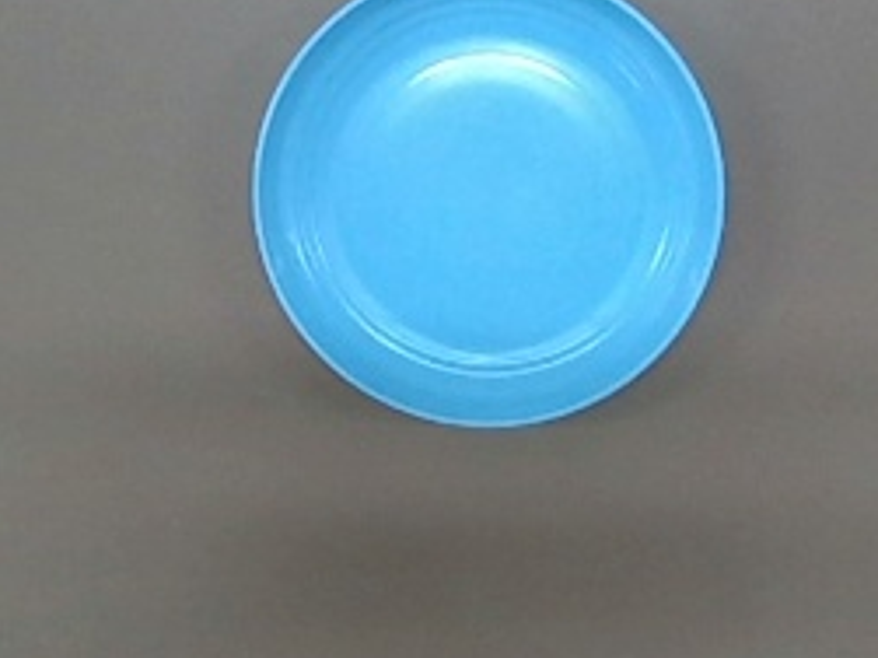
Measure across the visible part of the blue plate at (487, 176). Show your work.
Actual span ≈ 19.7 cm
Edge pixels: (253, 192), (722, 192)
Span in pixels = 722 - 253 = 469 px
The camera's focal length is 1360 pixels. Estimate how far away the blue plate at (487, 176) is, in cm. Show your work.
Distance from the camera = focal length * actual span / span in pixels = 1360 * 19.7 / 469 = 57.1 cm
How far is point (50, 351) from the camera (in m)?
0.609
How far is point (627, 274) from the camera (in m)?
0.591
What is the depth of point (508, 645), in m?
0.633
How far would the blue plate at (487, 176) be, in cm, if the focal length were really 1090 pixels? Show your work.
Distance from the camera = focal length * actual span / span in pixels = 1090 * 19.7 / 469 = 45.8 cm
